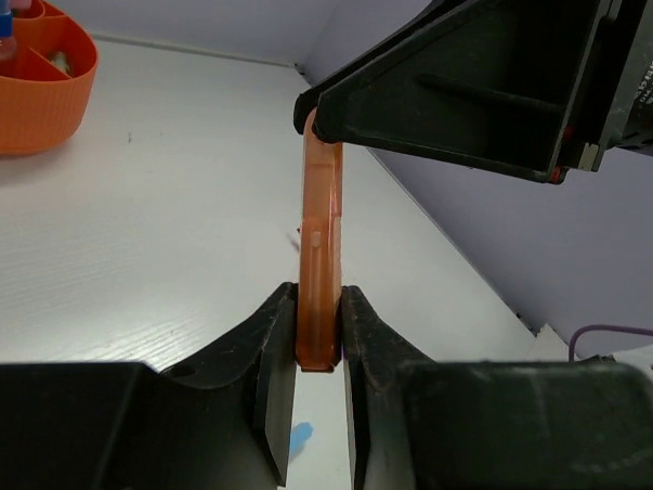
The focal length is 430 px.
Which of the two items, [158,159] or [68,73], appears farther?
[158,159]

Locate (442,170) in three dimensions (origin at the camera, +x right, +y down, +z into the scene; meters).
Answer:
(0.221, -0.141, 0.802)

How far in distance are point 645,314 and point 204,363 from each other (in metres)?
0.780

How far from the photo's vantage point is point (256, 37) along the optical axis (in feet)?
2.603

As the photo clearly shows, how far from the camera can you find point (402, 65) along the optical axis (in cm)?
12.8

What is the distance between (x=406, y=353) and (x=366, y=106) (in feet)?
0.260

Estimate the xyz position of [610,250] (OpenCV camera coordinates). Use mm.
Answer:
(452, 9, 658)

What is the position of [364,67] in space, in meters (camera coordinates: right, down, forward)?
(0.011, -0.053, 0.127)

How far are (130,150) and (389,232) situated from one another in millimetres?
380

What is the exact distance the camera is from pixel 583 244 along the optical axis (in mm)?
680

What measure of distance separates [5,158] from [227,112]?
1.023 ft

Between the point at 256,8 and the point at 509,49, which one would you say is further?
the point at 256,8

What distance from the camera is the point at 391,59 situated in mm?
127

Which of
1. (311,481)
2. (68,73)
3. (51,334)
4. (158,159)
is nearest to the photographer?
(51,334)

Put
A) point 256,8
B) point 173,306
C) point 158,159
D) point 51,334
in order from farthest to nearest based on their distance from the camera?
point 256,8, point 158,159, point 173,306, point 51,334

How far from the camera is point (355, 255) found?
1.901ft

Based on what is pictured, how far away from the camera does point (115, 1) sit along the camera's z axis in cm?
58.6

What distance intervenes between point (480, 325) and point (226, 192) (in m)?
0.419

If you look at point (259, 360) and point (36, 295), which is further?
point (36, 295)

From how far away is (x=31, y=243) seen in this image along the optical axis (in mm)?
346

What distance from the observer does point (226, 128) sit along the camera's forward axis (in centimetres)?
60.4

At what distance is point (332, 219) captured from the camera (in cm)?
12.6

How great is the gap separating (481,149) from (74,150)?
42.9 centimetres
